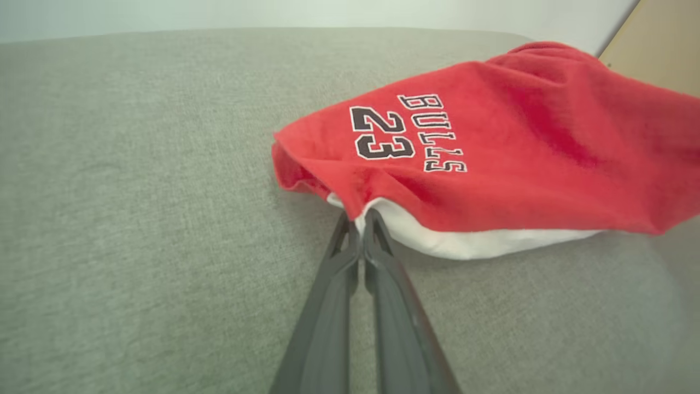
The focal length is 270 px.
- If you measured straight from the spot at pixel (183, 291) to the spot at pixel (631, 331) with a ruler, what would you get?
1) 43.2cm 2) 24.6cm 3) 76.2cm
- 2
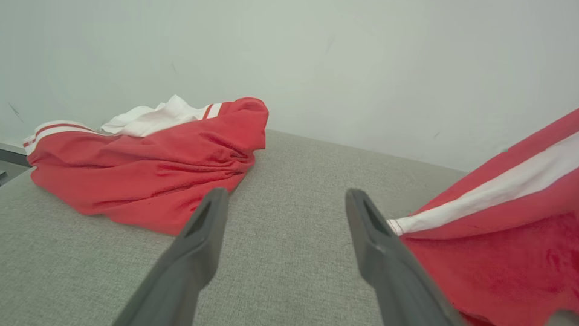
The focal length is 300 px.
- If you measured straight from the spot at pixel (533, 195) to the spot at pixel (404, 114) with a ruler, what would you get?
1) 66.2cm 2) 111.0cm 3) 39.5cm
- 3
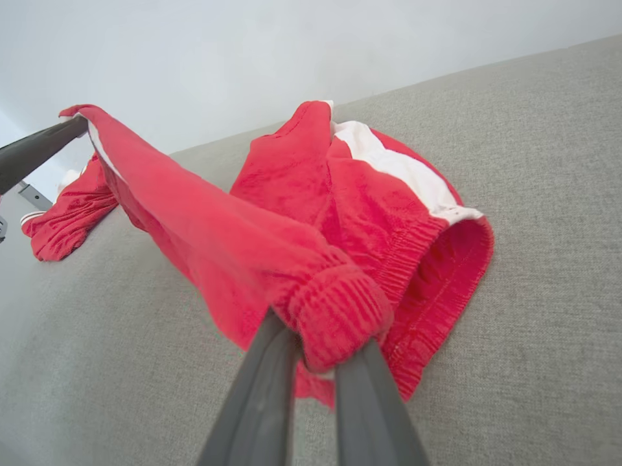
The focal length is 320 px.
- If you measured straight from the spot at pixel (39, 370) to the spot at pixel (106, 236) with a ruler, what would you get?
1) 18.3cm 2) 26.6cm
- 1
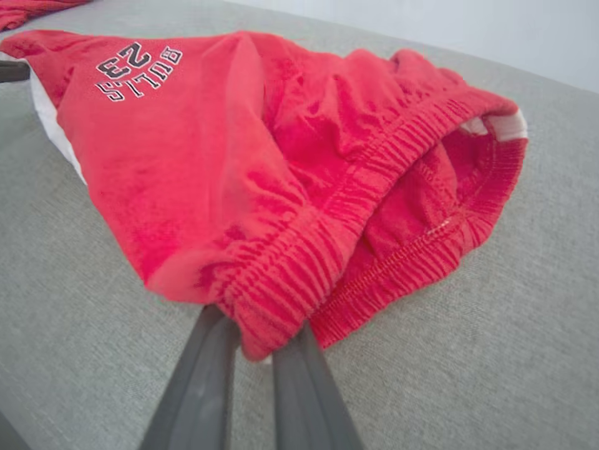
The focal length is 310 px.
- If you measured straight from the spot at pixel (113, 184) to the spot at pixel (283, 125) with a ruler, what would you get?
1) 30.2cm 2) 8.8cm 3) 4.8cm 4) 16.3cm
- 2
